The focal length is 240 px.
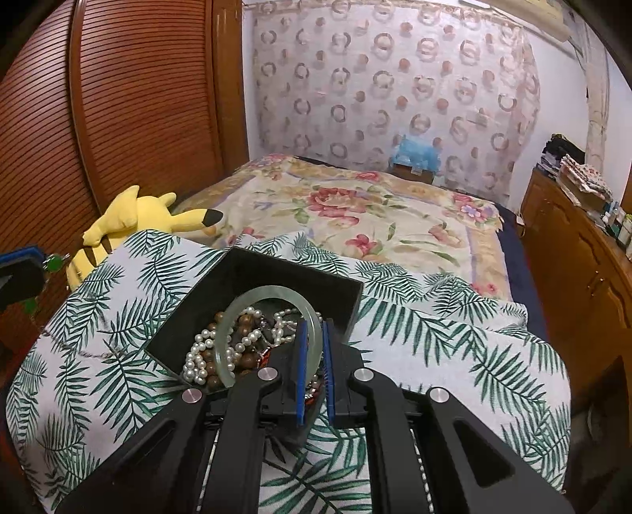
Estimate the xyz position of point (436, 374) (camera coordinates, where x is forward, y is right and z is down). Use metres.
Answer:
(0.183, 0.109, 0.096)

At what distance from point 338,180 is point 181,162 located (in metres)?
0.779

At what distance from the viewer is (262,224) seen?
86.9 centimetres

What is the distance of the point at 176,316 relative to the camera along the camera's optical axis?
0.170 metres

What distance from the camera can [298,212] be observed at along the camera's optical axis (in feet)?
3.086

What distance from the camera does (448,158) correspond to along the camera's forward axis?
5.009ft

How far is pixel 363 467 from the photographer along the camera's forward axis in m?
0.131

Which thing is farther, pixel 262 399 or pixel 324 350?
pixel 324 350

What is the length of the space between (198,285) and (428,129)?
6.279ft

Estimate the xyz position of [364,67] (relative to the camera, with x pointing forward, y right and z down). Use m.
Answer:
(1.326, 0.372, -1.481)

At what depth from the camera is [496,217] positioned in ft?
3.065

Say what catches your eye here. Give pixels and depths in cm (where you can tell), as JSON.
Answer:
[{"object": "wooden wardrobe", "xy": [119, 119]}, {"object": "floral bedspread", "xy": [356, 214], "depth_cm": 93.6}, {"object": "palm-leaf cloth", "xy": [454, 340], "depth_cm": 20.6}, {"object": "black box", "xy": [277, 263], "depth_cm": 21.0}, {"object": "pale green bangle", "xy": [269, 291]}, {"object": "chain", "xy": [80, 352]}]

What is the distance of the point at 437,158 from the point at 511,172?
0.651 metres

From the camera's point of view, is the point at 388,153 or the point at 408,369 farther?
the point at 388,153

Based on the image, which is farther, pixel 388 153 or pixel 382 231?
pixel 388 153

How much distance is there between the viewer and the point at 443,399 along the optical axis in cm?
6.1

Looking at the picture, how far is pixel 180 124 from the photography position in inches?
33.54

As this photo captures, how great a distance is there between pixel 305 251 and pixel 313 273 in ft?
1.645
